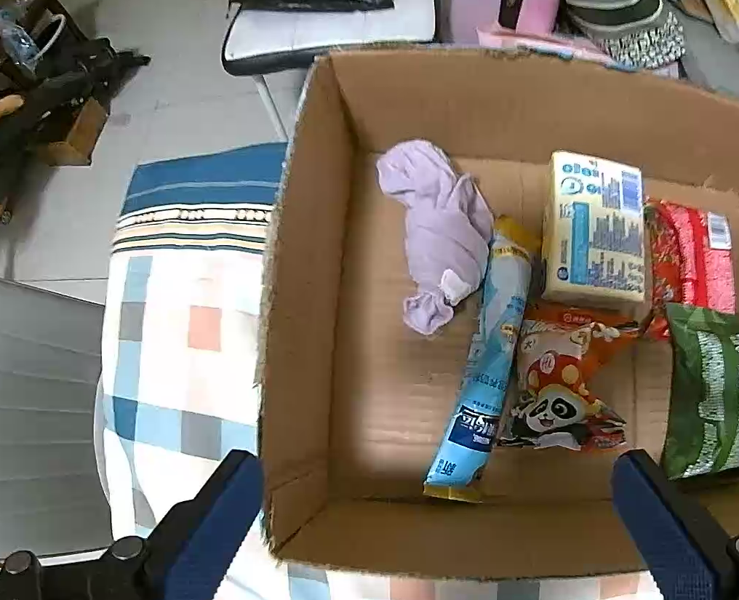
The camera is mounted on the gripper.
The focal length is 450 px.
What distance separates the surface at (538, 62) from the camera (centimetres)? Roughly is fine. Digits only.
21

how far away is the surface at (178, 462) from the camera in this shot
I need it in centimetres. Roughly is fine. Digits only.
28

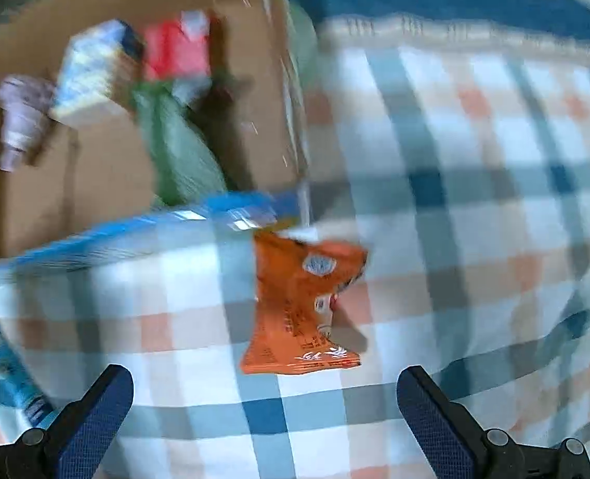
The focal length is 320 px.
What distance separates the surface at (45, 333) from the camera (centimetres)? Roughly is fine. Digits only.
22

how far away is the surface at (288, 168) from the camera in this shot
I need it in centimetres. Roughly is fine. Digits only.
22

